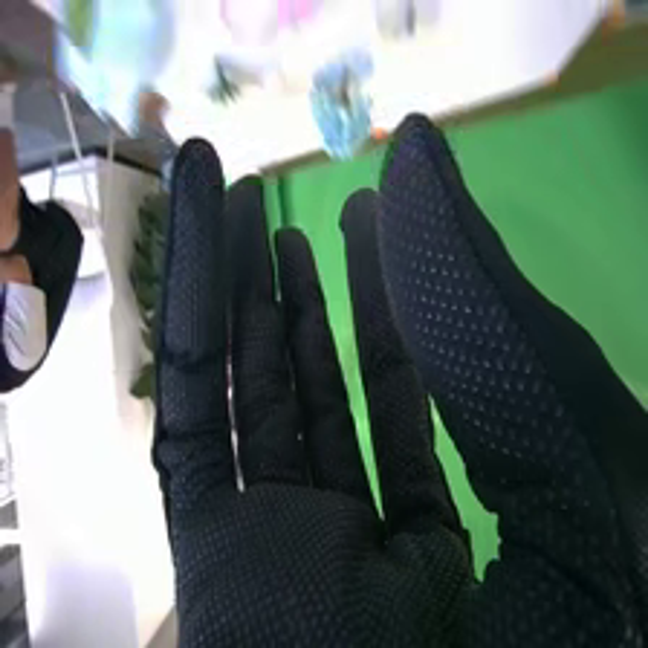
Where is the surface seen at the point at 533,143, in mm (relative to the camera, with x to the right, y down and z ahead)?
(669, -325, 1050)

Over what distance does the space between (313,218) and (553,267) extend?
2.756 ft

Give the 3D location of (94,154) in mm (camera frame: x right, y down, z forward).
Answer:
(-1705, -687, 2369)

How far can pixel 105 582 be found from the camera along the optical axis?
8.380ft

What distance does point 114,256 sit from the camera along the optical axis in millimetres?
2489

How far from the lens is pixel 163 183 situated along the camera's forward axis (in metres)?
2.83

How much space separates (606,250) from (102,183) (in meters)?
2.95

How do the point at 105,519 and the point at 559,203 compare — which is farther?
the point at 105,519

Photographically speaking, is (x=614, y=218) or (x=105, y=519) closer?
(x=614, y=218)

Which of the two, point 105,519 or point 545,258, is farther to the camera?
point 105,519

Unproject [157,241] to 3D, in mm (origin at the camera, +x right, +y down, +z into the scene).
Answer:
(-1366, -364, 2623)

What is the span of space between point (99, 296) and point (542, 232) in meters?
2.77

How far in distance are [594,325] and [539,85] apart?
1010 millimetres

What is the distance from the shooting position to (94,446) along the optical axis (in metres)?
2.51

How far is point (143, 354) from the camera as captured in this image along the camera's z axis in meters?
2.70

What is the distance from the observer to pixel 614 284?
1013 millimetres

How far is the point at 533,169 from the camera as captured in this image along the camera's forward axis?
3.474 ft

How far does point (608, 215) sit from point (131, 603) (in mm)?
3177

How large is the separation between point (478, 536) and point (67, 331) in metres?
2.85

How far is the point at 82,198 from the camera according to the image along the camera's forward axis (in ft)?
7.45

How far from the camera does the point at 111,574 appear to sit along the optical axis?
2.55 meters
